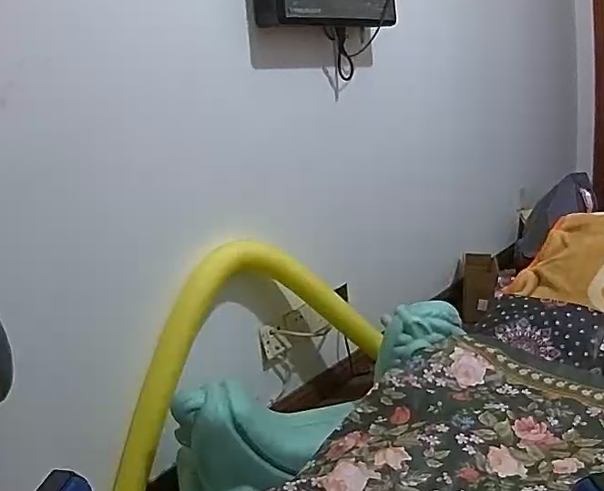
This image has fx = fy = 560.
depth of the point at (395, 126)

About 1.55 meters.

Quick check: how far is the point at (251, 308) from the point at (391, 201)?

About 0.56 meters.

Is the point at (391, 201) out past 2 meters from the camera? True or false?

False.

